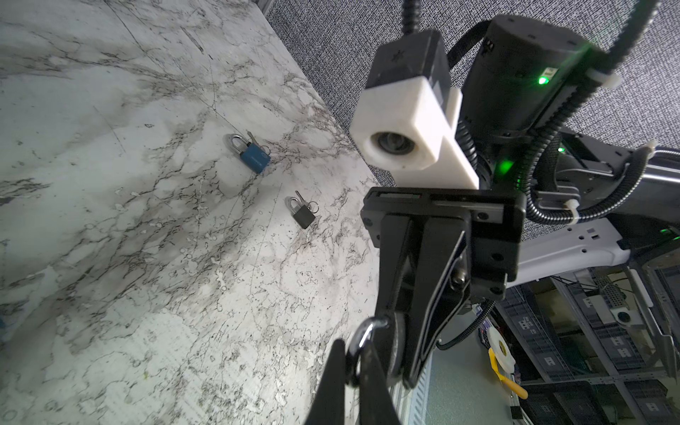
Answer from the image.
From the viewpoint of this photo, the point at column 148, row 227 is 23.2 centimeters away.
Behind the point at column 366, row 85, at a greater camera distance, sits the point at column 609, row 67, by 3.6 centimeters.
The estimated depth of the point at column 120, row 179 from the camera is 23.4 centimeters.
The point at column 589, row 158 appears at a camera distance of 22.3 centimeters.
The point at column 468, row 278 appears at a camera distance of 15.2 centimeters.
